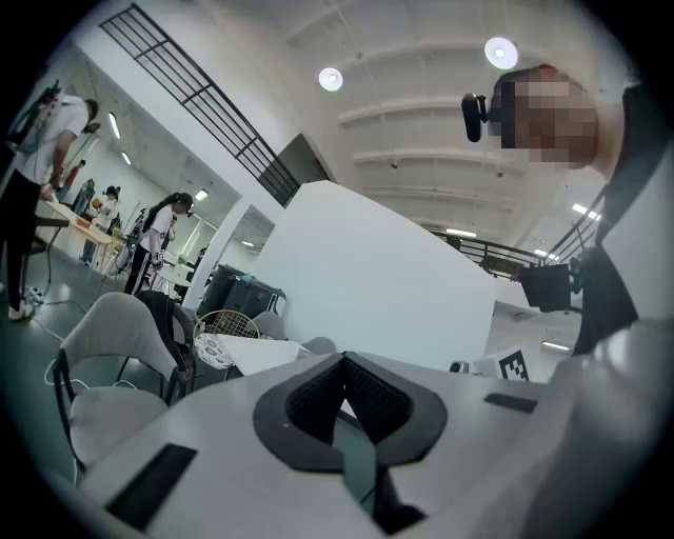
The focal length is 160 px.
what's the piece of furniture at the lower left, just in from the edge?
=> a light grey chair with dark armrests
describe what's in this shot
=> A fisheye view past a dark two-jaw gripper shows a large bright indoor space with a person with a blurred face leaning in at the upper right, a big white panel in the middle, and a grey chair and several people standing at work on the left.
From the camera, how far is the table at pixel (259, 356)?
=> 2.4 feet
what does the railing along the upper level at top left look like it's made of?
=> It looks like dark painted metal bars.
